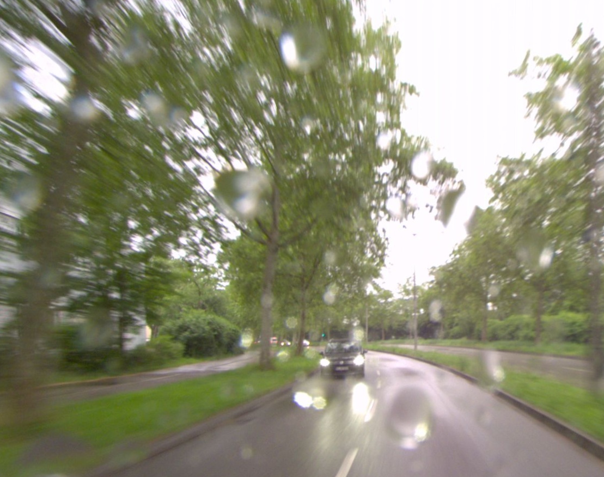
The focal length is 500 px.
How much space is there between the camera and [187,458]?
7.66 meters

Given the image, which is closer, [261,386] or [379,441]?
[379,441]

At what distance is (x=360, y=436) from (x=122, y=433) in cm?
386

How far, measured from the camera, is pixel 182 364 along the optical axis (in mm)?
30636

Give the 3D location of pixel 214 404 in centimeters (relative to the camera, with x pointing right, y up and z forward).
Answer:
(-185, -370, 1136)

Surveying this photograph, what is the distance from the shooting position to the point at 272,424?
34.0ft

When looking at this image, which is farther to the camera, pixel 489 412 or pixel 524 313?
pixel 524 313

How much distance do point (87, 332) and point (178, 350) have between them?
10885 millimetres

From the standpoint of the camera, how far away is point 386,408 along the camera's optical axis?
10967mm

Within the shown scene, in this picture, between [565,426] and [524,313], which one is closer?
[565,426]

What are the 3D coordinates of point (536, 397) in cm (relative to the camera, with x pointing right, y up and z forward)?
(480, -315, 904)

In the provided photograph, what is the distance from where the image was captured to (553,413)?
7328 mm

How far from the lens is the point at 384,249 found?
1407 inches

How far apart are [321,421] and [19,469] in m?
5.24

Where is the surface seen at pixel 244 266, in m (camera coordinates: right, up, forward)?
(-3.59, -2.12, 37.81)

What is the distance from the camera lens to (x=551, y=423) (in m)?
7.02

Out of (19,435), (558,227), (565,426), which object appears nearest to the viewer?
(565,426)

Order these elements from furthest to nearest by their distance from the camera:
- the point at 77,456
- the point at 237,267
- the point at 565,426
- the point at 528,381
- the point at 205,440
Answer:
the point at 237,267 > the point at 528,381 > the point at 205,440 > the point at 77,456 > the point at 565,426

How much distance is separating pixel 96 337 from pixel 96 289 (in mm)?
2706

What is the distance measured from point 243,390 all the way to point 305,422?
441cm

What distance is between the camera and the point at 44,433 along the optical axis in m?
7.91

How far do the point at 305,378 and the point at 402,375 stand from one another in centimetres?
405

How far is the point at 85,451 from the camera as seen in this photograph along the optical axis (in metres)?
7.14
